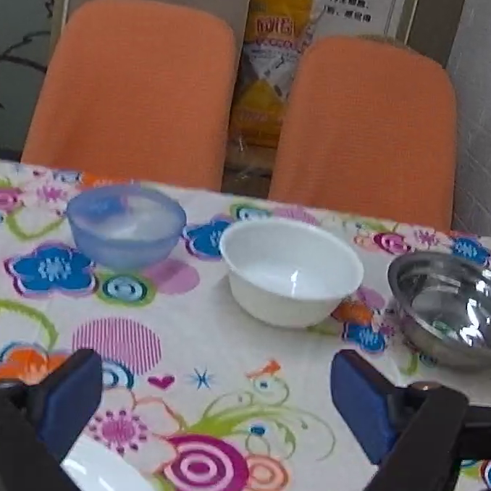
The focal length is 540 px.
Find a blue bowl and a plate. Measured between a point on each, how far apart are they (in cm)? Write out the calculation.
Blue bowl: pixel (119, 212), depth ≈ 47.0 cm
Plate: pixel (111, 483), depth ≈ 21.8 cm
Gap in the image plane ≈ 13.5 cm
Depth gap = 47.0 - 21.8 = 25.2 cm
Total distance = √(gap in the image plane² + depth gap²) = √(13.5² + 25.2²) = 28.6 cm
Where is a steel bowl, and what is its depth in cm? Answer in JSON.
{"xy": [461, 313], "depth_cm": 42.9}
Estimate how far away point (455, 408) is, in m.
0.089
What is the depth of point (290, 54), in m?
1.259
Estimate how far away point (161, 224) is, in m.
0.462
